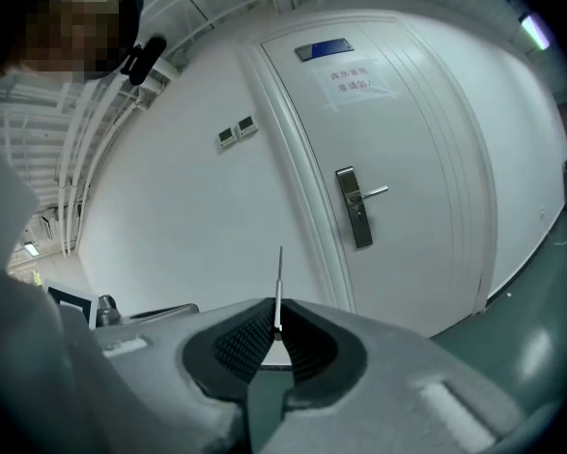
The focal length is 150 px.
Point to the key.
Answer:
[279,286]

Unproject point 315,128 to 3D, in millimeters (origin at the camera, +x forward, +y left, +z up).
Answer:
(526, -132, 402)

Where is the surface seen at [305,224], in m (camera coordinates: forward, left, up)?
(0.597, -0.092, 0.010)

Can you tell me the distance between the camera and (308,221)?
575 millimetres

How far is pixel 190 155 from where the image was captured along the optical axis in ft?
2.111

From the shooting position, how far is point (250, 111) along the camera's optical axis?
551 mm

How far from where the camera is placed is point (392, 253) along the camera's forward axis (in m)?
0.548

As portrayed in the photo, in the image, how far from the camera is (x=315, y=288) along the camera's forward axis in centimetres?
63.9

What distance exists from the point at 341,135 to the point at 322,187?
232 mm

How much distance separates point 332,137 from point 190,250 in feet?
2.972

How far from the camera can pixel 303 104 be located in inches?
20.17

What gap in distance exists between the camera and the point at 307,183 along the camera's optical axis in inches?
21.99

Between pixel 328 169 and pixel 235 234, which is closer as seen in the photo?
pixel 328 169

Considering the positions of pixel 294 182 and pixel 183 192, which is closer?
pixel 294 182

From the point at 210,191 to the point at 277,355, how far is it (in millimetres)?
1037

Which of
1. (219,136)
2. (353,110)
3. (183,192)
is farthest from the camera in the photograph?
(183,192)

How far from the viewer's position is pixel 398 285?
56.3cm

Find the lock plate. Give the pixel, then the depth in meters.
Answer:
(354, 209), 0.546 meters

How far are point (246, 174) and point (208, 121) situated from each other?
37.8 cm
